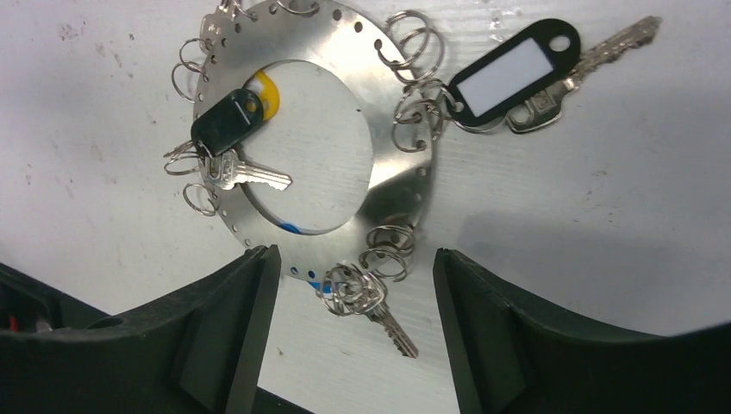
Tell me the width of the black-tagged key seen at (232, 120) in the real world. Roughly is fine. about 0.02m
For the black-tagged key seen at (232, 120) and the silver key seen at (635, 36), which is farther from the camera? the black-tagged key
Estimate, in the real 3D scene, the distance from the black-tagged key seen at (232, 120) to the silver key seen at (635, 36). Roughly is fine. about 0.17m
